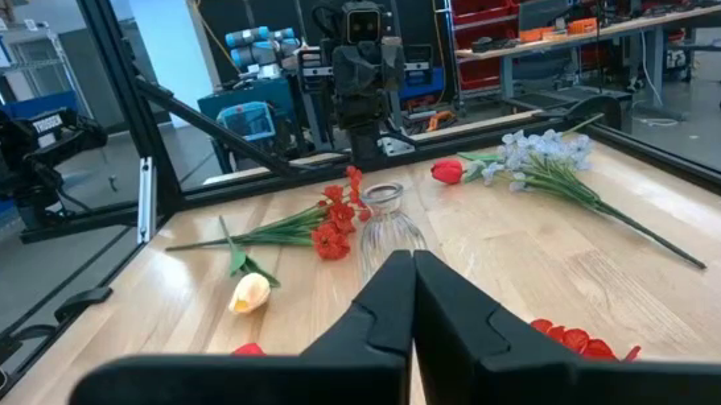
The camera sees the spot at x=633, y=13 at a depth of 124.3 inches.
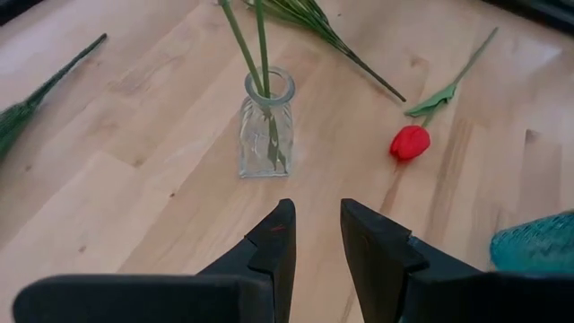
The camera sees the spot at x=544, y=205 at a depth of 13.2 inches.
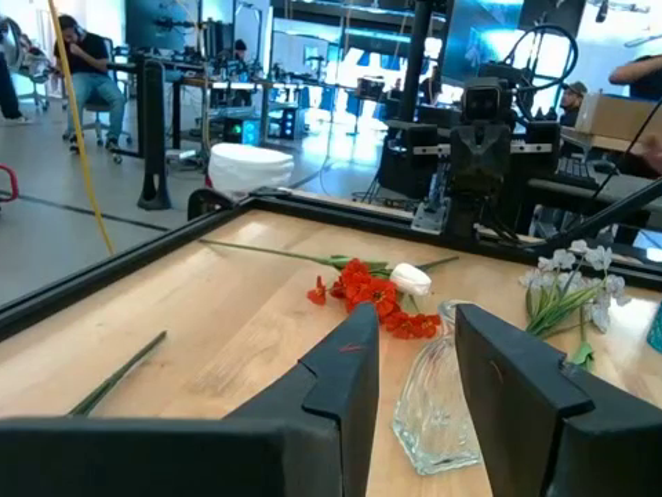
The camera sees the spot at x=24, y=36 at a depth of 191.9 inches.
